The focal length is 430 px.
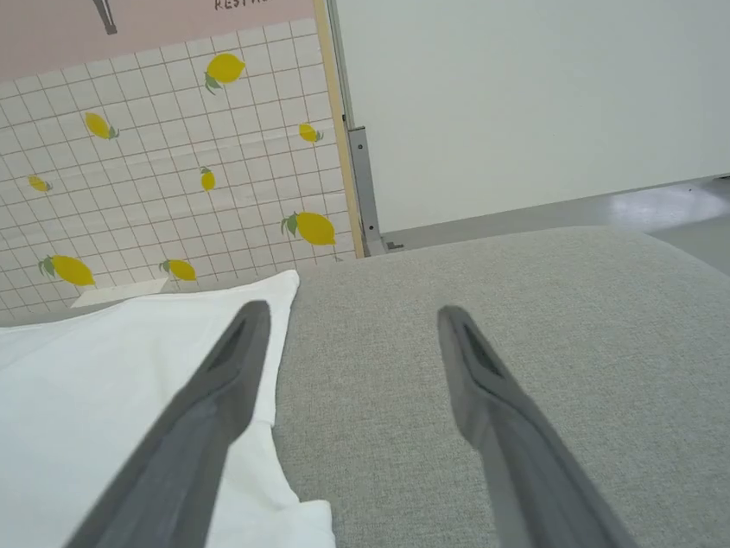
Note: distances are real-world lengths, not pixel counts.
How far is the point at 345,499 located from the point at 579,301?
0.26m

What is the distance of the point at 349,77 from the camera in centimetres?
96.8

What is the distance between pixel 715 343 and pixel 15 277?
1282 mm

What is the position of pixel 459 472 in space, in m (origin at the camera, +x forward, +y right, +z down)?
(0.221, 0.048, 0.103)

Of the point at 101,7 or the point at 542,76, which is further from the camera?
the point at 542,76

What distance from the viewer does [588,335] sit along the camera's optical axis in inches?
12.84

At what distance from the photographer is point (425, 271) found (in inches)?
16.44

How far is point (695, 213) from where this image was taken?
1232mm

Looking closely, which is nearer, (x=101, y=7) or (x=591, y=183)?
(x=101, y=7)

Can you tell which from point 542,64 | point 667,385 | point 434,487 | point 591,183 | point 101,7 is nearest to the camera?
point 434,487

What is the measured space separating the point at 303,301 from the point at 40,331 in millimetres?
279

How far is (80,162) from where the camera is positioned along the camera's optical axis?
846mm

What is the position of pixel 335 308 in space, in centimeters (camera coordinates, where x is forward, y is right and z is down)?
(37.5, -2.6, 3.1)

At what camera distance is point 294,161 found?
34.90 inches

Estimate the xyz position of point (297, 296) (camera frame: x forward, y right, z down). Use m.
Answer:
(0.405, -0.065, 0.022)

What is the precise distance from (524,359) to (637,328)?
0.335ft

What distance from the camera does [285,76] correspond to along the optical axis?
80.8cm

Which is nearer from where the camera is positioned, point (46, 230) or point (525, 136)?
point (46, 230)

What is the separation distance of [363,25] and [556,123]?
20.94 inches

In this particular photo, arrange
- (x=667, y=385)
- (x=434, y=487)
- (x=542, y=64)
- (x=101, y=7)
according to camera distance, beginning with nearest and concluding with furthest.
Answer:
(x=434, y=487)
(x=667, y=385)
(x=101, y=7)
(x=542, y=64)

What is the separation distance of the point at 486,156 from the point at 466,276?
79.0 centimetres

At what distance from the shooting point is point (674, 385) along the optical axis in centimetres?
28.0

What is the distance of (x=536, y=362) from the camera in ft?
0.98
